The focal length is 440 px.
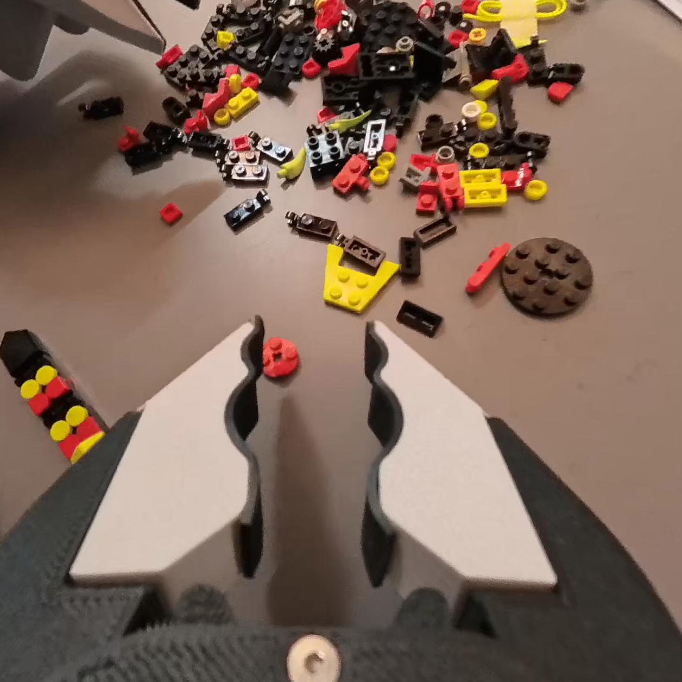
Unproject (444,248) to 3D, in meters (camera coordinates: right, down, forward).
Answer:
(0.042, -0.037, 0.185)

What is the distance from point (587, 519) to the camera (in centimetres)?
7.2

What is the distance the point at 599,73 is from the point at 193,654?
256 mm

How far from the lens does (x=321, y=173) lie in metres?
0.200

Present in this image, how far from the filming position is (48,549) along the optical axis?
6.2cm

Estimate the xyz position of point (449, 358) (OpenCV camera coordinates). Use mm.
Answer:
(41, 7, 169)

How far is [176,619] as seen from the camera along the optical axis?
0.061 m

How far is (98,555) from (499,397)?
0.450 feet

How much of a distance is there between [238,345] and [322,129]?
137 millimetres

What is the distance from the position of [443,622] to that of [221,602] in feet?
0.097

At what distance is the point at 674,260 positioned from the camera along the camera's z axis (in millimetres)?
173

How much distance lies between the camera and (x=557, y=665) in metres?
0.053

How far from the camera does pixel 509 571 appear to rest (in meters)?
0.063

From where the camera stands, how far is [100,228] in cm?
20.6

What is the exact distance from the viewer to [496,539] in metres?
0.068

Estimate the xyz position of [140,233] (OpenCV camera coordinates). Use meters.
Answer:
(-0.094, -0.050, 0.203)

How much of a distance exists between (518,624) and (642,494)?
117 mm
